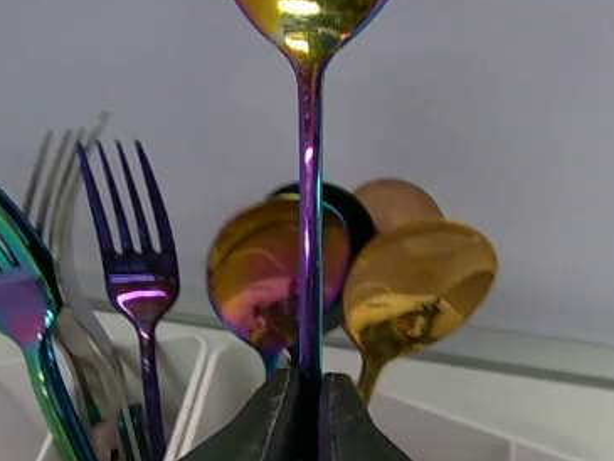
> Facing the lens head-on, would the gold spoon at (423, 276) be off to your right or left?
Left
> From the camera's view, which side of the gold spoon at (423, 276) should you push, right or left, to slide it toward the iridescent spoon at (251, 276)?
Right
